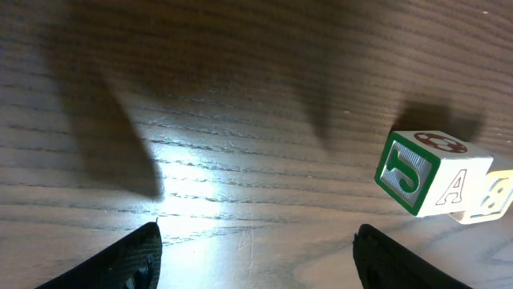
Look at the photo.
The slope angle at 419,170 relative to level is 85 deg.
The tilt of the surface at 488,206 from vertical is 86 deg.
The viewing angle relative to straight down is 30 deg.
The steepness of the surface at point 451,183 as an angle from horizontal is 2 deg.
